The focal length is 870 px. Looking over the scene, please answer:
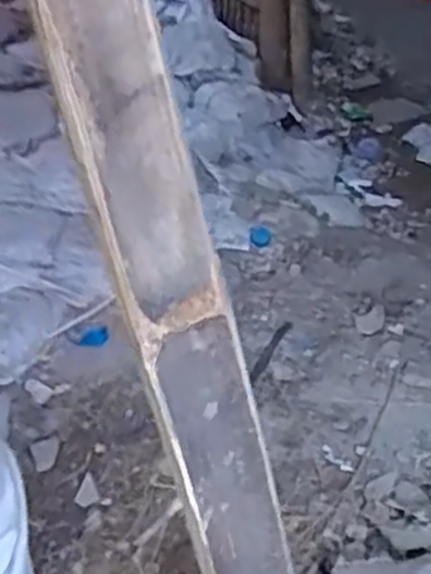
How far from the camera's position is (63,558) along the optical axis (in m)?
1.501

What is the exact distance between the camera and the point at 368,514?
1499 mm

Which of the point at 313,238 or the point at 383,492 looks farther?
the point at 313,238

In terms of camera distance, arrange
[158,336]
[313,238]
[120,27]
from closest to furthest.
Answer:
[120,27] < [158,336] < [313,238]

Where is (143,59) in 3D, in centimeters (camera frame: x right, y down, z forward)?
(-3.2, -10.3, 39.8)

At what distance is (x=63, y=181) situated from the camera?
249.7 centimetres

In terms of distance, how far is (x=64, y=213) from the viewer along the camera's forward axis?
2.363 m

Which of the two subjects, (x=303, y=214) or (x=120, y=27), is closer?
(x=120, y=27)

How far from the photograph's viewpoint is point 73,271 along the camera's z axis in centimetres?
212.1

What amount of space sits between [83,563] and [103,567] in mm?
35

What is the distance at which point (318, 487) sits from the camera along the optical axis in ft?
5.277

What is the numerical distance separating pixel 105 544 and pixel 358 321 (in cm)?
87.2

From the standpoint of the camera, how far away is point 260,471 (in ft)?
1.661

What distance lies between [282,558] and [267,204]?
6.980 ft

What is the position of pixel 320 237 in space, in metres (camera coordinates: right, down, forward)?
(0.298, -0.140, 2.431)

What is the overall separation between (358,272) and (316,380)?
0.550 metres

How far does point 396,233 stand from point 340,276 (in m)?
0.539

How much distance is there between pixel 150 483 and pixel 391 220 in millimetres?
1498

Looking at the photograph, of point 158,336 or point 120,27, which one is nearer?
point 120,27

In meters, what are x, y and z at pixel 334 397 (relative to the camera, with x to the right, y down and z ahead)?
(0.259, 0.239, 1.863)

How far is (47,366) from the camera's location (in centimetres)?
192.0

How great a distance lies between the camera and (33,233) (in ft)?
7.397

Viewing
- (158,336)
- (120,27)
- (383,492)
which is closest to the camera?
(120,27)
